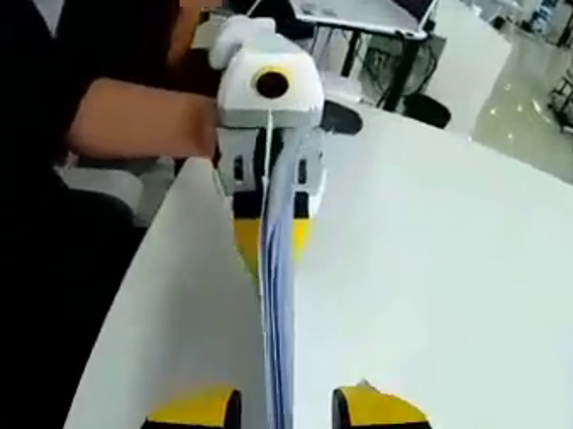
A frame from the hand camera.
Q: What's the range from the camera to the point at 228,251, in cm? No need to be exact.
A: About 38 centimeters
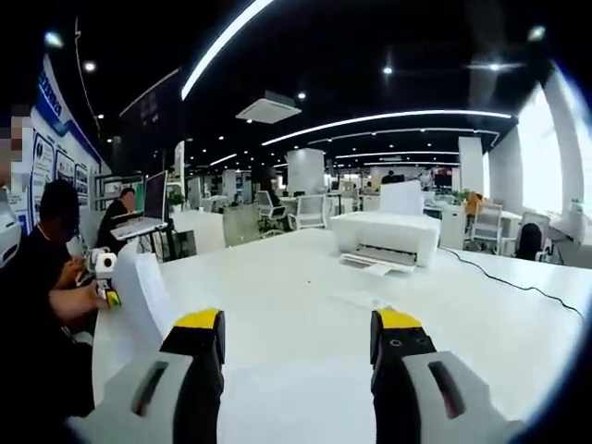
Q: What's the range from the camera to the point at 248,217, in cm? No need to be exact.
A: About 539 centimeters
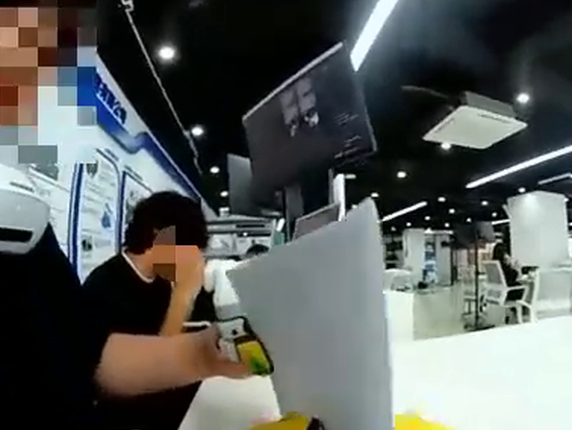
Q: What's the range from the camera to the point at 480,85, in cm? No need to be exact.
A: About 266 centimeters
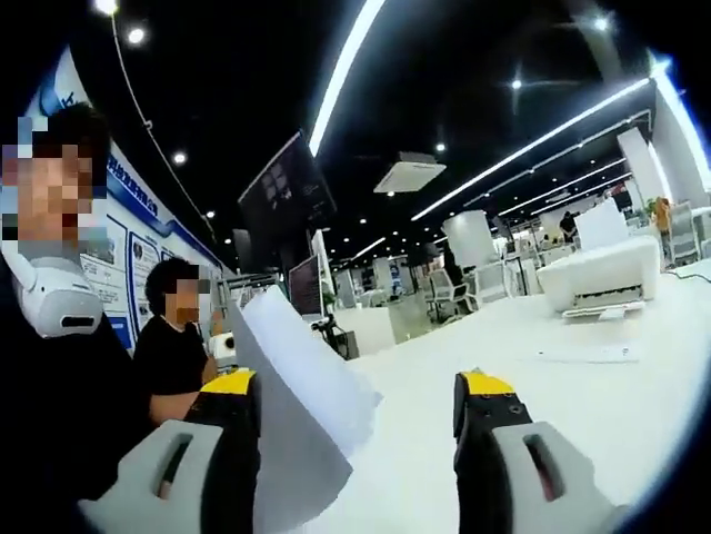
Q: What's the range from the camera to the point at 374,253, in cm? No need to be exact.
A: About 520 centimeters
